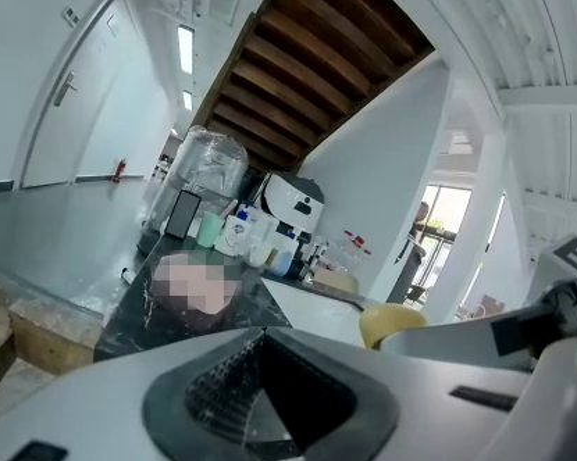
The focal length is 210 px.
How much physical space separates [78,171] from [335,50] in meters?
3.147

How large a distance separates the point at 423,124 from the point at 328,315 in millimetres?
1561

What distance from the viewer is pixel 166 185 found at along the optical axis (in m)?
1.344

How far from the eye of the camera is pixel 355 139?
191.8 cm

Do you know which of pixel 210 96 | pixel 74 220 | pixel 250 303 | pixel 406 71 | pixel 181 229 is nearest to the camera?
pixel 250 303

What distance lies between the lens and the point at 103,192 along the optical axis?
2.135 m

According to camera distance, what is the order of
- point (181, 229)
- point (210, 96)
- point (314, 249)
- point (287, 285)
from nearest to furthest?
point (181, 229) → point (287, 285) → point (314, 249) → point (210, 96)

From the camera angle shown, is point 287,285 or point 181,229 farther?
point 287,285

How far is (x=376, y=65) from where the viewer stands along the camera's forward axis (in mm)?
1474

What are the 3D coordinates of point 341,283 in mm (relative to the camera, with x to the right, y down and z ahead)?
(335, 336, 1297)

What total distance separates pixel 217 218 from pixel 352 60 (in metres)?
1.900

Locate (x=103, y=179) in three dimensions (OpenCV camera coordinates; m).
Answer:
(-2.949, -0.826, 2.577)

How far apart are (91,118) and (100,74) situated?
0.527 metres

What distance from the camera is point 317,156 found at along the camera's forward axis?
7.888ft

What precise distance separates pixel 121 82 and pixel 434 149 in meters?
3.369

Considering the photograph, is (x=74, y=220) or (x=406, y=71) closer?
(x=74, y=220)

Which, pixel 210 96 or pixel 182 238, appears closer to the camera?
pixel 182 238

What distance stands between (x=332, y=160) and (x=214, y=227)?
6.045ft

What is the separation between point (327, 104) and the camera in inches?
75.77

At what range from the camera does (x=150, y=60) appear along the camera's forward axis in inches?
84.02

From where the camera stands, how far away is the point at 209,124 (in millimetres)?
2219

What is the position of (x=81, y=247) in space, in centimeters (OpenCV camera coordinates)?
(-133.4, 12.0, 98.5)

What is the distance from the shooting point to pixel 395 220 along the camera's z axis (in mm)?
1328
